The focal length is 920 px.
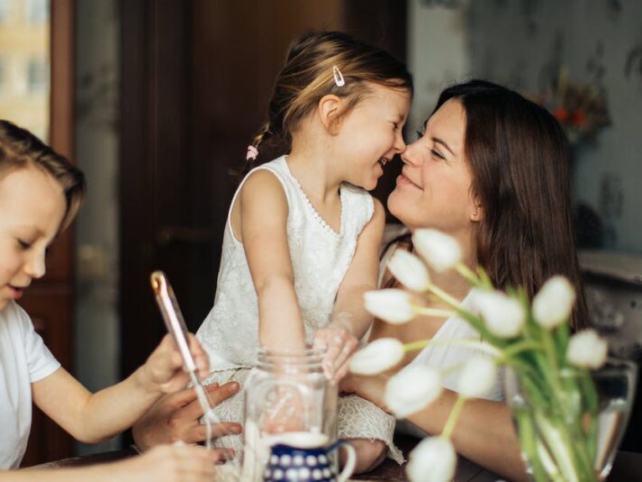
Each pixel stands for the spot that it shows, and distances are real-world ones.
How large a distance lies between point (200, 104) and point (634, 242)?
1661 mm

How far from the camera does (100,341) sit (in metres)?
3.57

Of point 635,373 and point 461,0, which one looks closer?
point 635,373

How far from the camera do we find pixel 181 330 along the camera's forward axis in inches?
41.2

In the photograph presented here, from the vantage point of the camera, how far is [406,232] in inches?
82.8

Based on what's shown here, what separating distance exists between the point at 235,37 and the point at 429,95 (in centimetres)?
80

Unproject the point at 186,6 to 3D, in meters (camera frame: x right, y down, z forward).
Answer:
(-0.49, -0.86, 3.37)

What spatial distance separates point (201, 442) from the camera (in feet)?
4.97

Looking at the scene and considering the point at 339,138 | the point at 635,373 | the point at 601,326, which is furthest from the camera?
the point at 601,326

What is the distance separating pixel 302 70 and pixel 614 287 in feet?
3.23

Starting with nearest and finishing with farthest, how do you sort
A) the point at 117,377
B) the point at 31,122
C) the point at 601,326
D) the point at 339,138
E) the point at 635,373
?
the point at 635,373, the point at 339,138, the point at 601,326, the point at 31,122, the point at 117,377

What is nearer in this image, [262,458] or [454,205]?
[262,458]

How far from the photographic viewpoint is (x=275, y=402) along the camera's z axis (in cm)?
105

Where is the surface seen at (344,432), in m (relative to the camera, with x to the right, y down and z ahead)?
(0.04, 0.29, 1.41)

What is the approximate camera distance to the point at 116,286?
3.56 meters

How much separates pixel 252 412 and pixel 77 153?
258 cm

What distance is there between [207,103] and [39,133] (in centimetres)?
74

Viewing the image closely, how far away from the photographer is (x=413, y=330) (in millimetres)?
1836

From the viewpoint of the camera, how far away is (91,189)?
3.49 meters

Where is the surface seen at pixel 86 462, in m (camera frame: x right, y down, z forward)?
(-0.35, 0.33, 1.37)

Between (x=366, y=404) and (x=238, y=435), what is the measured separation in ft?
0.69

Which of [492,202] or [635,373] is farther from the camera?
[492,202]

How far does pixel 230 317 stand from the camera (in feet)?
5.73
